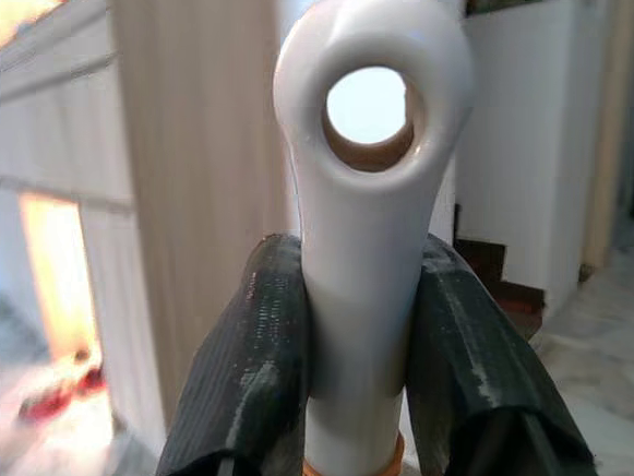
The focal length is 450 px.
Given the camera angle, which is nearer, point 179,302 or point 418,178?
point 418,178

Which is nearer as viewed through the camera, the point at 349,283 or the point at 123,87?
the point at 349,283

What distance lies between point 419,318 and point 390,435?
0.109 ft

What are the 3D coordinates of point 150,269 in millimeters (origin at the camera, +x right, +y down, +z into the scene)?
(-371, 69, 984)

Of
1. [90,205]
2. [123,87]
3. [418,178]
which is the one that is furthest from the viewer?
[90,205]

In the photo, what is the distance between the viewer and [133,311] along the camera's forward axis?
105.9 centimetres

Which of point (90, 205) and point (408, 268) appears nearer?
point (408, 268)

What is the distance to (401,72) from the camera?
6.0 cm

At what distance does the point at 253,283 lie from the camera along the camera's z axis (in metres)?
0.07

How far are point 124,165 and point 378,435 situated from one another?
3.164 feet

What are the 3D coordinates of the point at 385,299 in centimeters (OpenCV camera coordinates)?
(1.1, 1.0, 7.0)

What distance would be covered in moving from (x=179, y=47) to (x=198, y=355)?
1036 millimetres

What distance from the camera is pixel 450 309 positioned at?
6.7 centimetres

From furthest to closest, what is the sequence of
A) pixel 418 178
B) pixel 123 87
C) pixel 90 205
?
pixel 90 205
pixel 123 87
pixel 418 178

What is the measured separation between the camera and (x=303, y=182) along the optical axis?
65mm

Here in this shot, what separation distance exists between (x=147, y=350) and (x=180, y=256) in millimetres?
241

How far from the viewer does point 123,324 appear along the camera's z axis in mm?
1120

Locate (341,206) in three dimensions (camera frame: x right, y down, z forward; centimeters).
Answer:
(0.4, -0.5, 6.4)

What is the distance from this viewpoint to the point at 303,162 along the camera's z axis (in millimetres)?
64

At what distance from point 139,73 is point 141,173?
0.677ft

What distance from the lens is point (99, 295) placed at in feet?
3.94

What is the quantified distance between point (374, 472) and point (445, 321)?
48 millimetres

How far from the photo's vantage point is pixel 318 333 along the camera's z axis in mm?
76
